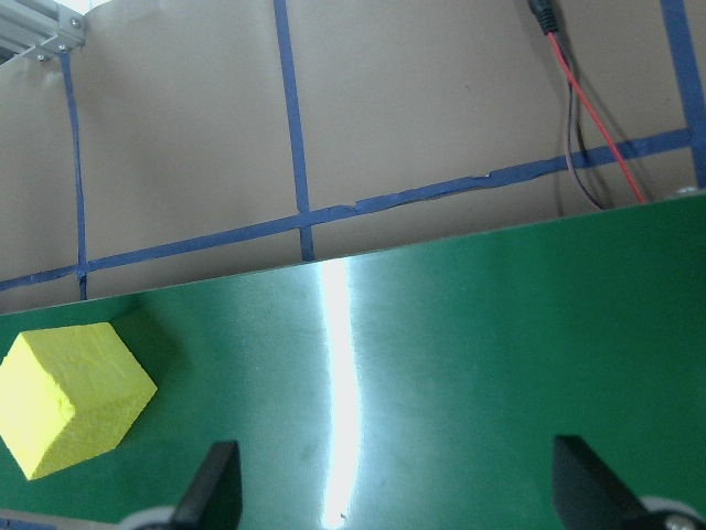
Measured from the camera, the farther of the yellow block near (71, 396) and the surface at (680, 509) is the yellow block near (71, 396).
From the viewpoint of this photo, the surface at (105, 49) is 46.8cm away.
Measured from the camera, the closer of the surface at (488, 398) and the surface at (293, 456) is the surface at (488, 398).
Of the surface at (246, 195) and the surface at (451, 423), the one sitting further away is the surface at (246, 195).
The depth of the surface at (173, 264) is 41.8cm.
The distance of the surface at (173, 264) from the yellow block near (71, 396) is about 15.5cm.
